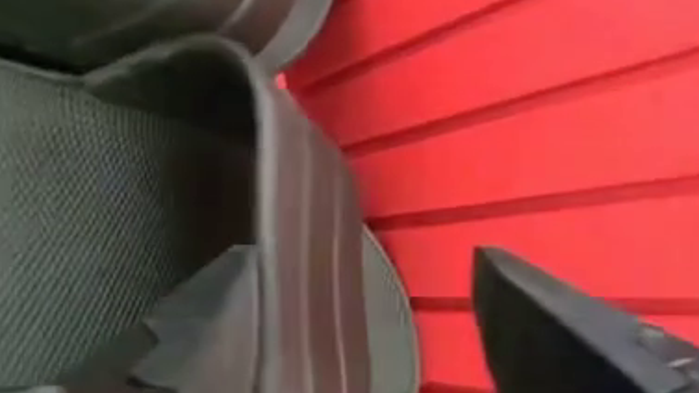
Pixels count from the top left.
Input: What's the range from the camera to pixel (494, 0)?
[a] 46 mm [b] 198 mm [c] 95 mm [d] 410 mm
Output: [b]
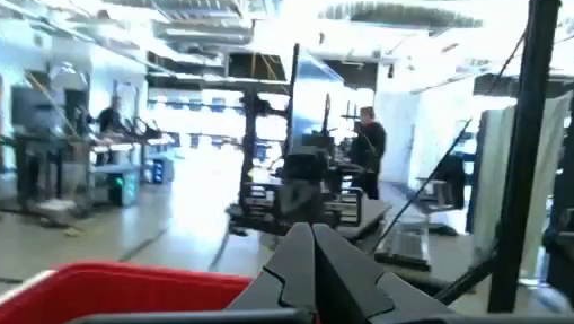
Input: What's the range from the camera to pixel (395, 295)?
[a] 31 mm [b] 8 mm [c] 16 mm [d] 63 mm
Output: [d]
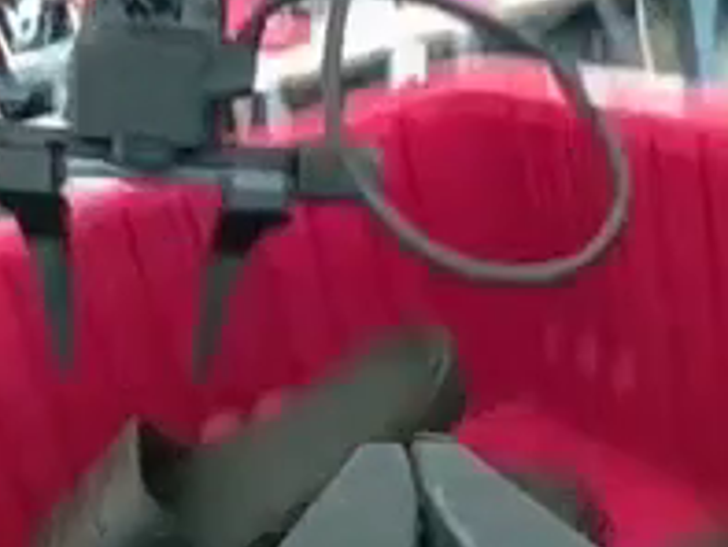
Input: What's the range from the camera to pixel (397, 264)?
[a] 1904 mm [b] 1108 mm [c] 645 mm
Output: [c]
